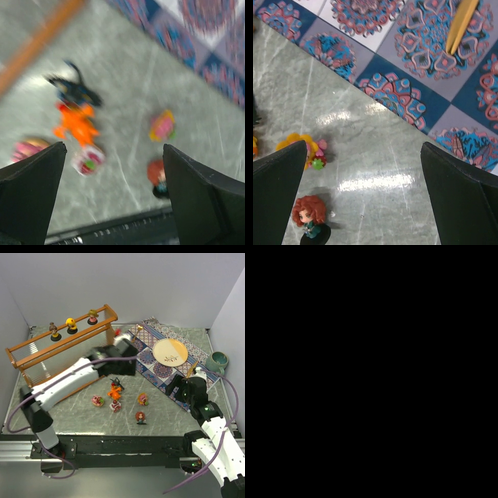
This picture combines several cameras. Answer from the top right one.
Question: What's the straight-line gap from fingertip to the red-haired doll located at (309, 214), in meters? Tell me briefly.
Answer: 0.189 m in a straight line.

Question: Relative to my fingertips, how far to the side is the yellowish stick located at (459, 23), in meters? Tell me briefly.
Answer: Best guess: 0.105 m right.

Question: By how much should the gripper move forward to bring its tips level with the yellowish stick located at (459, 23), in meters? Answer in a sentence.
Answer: That'd be 0.146 m.

